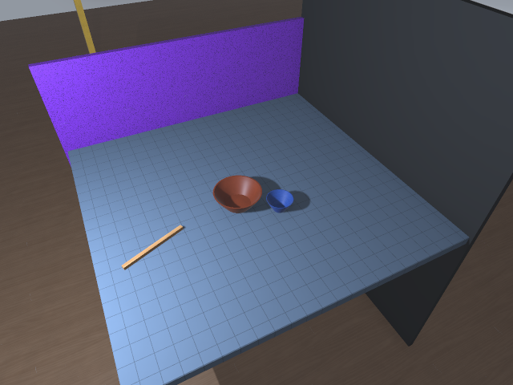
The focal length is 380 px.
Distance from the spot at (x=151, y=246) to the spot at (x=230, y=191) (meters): 0.300 m
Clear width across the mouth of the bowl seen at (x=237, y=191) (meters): 0.141 m
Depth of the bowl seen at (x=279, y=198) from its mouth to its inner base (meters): 0.040 m
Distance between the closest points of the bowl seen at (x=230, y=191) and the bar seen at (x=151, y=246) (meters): 0.122 m
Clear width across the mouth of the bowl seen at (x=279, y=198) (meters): 0.079 m
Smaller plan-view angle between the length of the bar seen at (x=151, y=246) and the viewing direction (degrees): 43°
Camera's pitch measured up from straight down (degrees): 47°
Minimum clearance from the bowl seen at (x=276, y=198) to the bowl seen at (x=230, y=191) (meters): 0.017 m
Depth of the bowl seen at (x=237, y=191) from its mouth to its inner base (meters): 0.050 m
